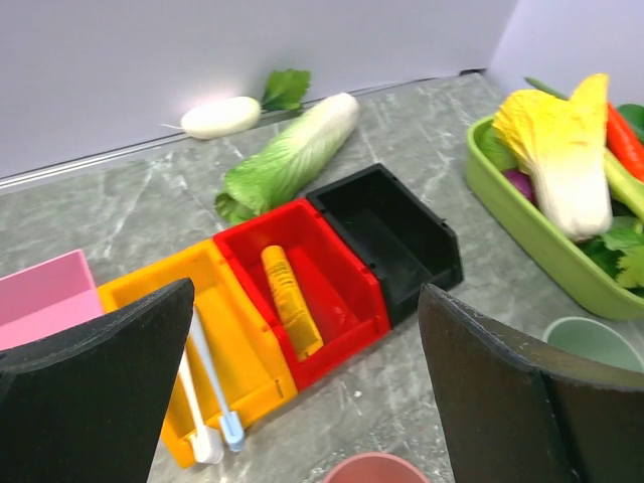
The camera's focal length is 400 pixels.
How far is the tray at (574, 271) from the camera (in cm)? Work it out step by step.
Actual span ~ 30.3 cm
Opposite edges: (468, 137), (620, 319)
Span in the image = sqrt((620 - 468)**2 + (319 - 137)**2) = 237 px
Depth = focal length * actual span / span in the image = 400 * 30.3 / 237 = 51.1 cm
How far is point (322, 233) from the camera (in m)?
0.45
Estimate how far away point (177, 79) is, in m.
0.58
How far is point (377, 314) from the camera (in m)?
0.42
